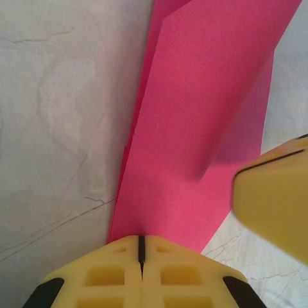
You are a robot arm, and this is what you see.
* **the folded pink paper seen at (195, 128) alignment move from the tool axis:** 0.023 meters right, 0.035 meters up.
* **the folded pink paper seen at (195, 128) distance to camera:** 0.108 meters.
